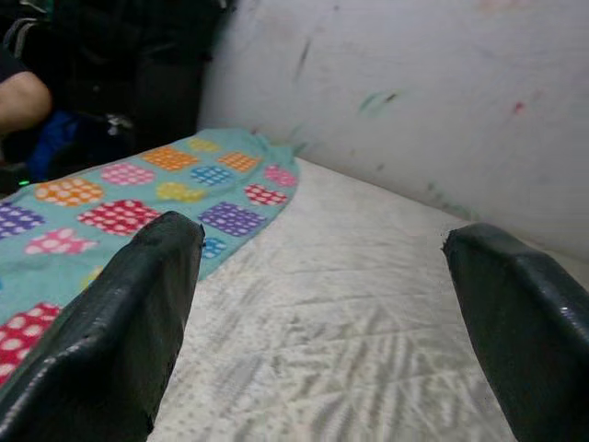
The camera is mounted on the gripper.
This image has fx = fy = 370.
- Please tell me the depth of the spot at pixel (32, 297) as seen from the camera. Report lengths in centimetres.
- Close to 53.3 centimetres.
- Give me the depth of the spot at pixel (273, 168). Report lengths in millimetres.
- Looks like 1167 millimetres.
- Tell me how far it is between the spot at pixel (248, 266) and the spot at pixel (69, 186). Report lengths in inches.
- Around 17.4 inches.
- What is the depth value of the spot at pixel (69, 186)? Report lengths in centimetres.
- Its depth is about 80.9 centimetres.
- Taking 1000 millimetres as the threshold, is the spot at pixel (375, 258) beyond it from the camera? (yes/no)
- no
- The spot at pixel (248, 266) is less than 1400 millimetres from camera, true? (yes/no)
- yes
